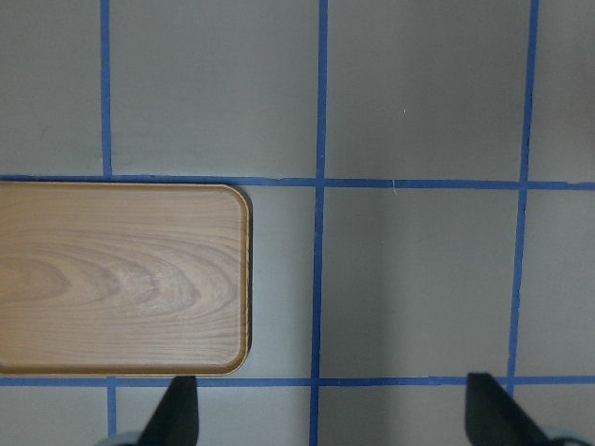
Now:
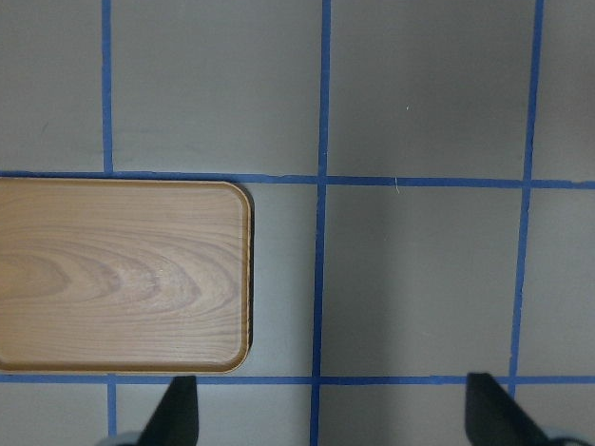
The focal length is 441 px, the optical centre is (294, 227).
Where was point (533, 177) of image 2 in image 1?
[530, 178]
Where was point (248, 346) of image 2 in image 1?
[247, 348]
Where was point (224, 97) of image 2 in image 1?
[223, 100]
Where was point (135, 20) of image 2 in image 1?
[133, 24]
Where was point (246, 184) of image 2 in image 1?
[245, 187]
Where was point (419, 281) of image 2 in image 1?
[417, 282]
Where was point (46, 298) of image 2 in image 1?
[45, 301]
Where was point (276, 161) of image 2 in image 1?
[274, 163]
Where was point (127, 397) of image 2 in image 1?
[127, 400]
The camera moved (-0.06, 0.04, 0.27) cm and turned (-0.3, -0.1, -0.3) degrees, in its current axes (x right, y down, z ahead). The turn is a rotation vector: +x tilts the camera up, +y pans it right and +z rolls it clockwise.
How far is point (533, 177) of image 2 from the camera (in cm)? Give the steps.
Match in image 1: (530, 178)
Lens distortion: small
Without the rotation = (530, 178) rotated by (0.3, 0.1, 0.3) degrees = (531, 177)
Parallax in x = 531 - 533 = -2 px, too small to triangulate
Depth ≈ 52.2 cm
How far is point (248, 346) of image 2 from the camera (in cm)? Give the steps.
Match in image 1: (247, 348)
Lens distortion: small
Without the rotation = (247, 348) rotated by (0.3, 0.1, 0.3) degrees = (247, 345)
Parallax in x = 247 - 248 = -1 px, too small to triangulate
Depth ≈ 52.4 cm
